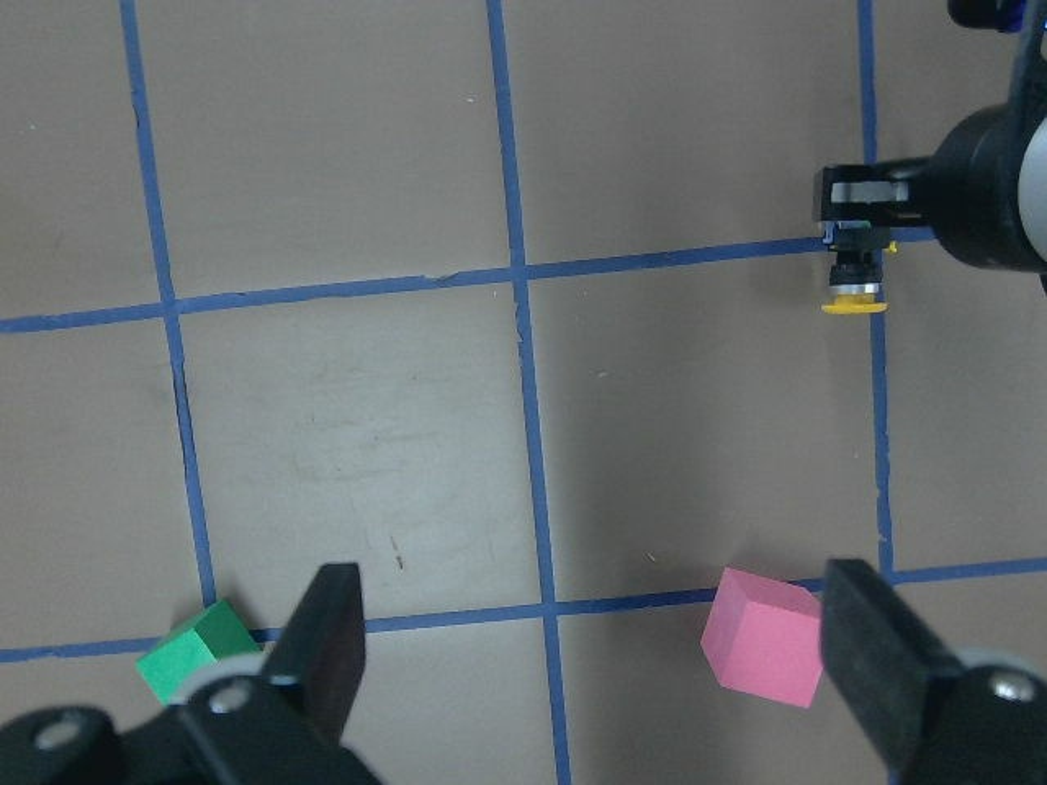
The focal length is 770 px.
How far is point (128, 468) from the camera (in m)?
0.525
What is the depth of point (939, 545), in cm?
53.1
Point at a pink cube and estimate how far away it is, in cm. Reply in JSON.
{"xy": [761, 628], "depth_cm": 46.9}
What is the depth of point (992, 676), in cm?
10.3
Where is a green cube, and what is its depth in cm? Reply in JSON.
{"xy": [213, 636], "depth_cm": 50.5}
